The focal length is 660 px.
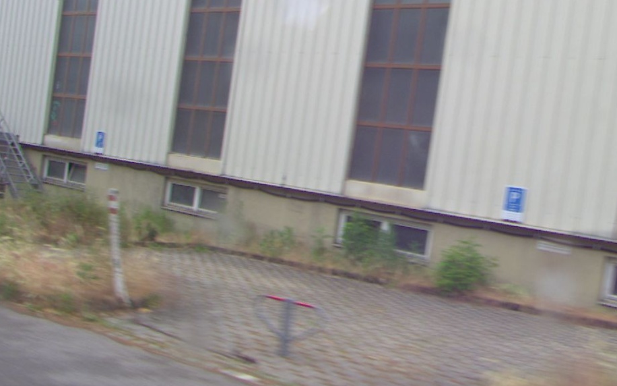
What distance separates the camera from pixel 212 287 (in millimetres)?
9979

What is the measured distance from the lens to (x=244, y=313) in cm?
810

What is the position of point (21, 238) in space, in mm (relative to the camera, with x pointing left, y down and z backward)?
(3966, 635, -10293)

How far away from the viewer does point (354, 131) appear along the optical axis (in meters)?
14.2

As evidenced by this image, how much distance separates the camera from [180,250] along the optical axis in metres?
14.7

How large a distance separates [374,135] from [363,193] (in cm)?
116

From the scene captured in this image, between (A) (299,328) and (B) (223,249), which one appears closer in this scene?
(A) (299,328)

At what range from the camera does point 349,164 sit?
14191 millimetres

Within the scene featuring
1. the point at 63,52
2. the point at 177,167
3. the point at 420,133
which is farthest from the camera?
the point at 63,52

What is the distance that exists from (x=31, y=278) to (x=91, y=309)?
84 centimetres

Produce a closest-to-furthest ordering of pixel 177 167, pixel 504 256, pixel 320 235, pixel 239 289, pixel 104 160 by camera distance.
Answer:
pixel 239 289
pixel 504 256
pixel 320 235
pixel 177 167
pixel 104 160

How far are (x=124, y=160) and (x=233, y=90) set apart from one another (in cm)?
437

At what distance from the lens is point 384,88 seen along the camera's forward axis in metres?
13.7

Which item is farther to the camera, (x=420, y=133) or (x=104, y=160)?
(x=104, y=160)

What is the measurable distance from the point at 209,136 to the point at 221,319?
9917mm

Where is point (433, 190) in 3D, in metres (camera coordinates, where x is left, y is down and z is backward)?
(-2.41, -0.05, -12.66)

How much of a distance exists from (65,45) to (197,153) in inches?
276

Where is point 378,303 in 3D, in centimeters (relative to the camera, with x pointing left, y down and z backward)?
(-106, 160, -997)

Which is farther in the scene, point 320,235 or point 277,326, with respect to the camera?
point 320,235

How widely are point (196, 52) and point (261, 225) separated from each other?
4.91m

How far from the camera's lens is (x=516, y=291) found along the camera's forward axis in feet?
35.5

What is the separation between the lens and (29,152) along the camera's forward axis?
22681 millimetres

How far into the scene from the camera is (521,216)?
11355 mm
